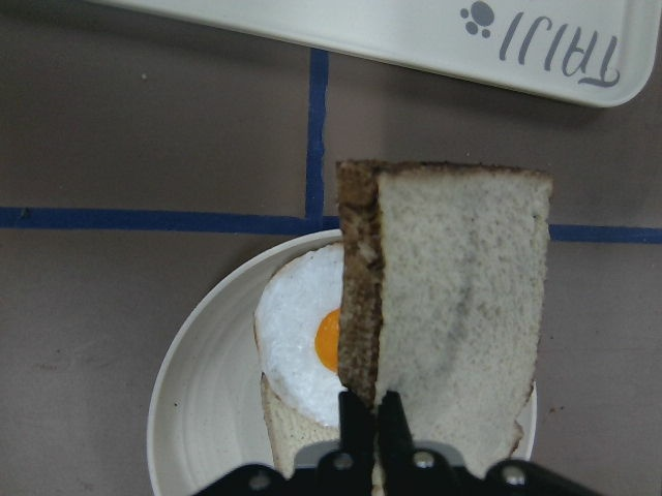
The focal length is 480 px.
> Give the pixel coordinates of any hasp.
I can't see the hasp here.
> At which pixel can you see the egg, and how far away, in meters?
<298, 346>, 0.23 metres
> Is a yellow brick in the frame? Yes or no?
no
